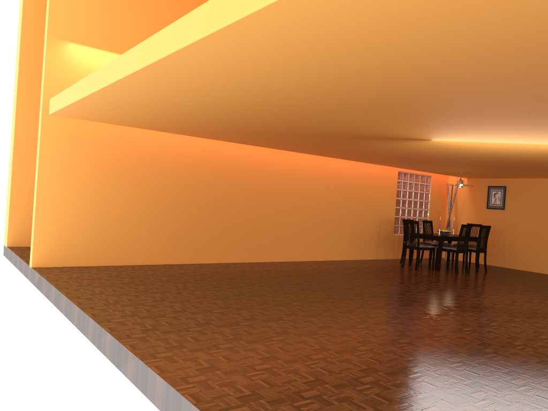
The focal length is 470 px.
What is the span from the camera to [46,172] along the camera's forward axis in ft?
18.0

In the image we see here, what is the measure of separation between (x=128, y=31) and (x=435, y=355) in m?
5.15

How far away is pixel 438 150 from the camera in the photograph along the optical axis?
5747 millimetres

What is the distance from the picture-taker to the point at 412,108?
3535 millimetres

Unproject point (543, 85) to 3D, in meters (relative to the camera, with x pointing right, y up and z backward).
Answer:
(1.52, 0.68, -2.68)

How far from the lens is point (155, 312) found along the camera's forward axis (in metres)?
3.79

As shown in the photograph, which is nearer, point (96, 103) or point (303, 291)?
point (96, 103)

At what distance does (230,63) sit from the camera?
268cm

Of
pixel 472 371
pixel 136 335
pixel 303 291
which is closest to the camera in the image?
pixel 472 371

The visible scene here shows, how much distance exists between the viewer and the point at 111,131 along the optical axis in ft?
19.4

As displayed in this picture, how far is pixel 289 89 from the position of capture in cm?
321

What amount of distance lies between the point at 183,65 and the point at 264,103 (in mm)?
1044

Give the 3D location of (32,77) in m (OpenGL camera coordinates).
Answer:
(-3.65, 1.94, -7.17)

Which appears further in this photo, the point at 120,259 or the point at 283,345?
the point at 120,259

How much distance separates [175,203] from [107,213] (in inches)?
36.6

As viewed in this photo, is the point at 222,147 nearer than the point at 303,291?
No

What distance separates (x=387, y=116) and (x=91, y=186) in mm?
3734

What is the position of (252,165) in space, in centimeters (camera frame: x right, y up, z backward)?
(-32, 61, -719)

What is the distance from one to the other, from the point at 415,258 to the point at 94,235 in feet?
20.9

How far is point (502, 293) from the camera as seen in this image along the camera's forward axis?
5.98m

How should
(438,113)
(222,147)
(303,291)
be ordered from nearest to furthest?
(438,113) → (303,291) → (222,147)

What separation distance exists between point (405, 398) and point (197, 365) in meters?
1.14

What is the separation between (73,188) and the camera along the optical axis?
18.6 ft
